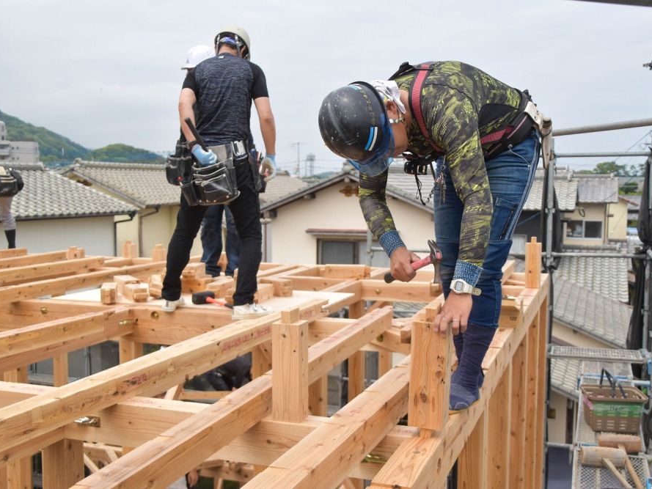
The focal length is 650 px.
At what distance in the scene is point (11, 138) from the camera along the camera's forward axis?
132 ft

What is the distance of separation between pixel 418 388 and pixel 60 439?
141 centimetres

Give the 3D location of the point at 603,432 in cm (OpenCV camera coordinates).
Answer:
(363, 247, 851)

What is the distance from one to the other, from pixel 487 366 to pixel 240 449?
1.16 m

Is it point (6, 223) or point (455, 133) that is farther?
point (6, 223)

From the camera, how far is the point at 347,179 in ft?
54.2

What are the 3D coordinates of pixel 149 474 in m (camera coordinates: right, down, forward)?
(-0.52, 0.68, 1.93)

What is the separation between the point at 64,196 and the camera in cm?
1862

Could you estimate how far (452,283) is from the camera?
2143 millimetres

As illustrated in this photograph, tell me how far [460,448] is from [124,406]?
1.33 metres

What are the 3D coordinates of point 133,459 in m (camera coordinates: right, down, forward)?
(-0.58, 0.65, 1.97)

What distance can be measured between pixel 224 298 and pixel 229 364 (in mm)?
3670

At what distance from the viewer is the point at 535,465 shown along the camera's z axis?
228 inches

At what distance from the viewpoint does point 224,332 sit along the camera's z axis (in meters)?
3.35

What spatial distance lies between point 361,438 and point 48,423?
105cm

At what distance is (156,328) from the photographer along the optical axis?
4145 millimetres

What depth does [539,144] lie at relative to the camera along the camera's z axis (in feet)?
8.85

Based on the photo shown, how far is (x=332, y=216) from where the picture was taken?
16.8 metres

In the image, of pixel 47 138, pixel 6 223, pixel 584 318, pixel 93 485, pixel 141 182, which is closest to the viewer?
pixel 93 485

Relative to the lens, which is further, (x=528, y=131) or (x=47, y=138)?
(x=47, y=138)

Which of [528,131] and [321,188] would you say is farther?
[321,188]

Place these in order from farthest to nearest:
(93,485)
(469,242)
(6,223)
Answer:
1. (6,223)
2. (469,242)
3. (93,485)

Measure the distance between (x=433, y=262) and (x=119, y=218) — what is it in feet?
71.2
